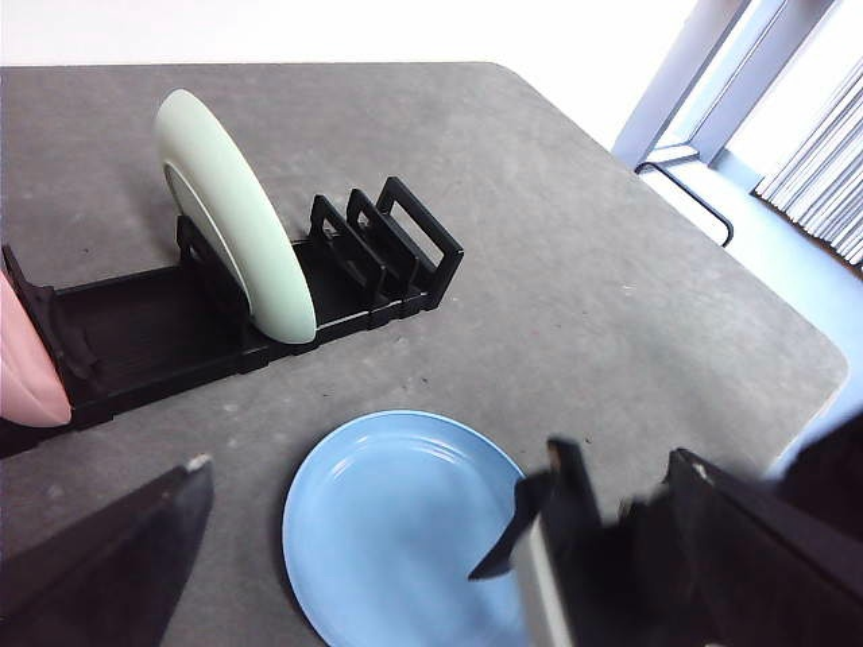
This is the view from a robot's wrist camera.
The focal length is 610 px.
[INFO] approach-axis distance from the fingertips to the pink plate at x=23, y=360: 9.9 inches
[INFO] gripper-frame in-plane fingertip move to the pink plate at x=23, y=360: left by 10.5 inches and down by 3.4 inches
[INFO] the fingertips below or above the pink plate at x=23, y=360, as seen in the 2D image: below
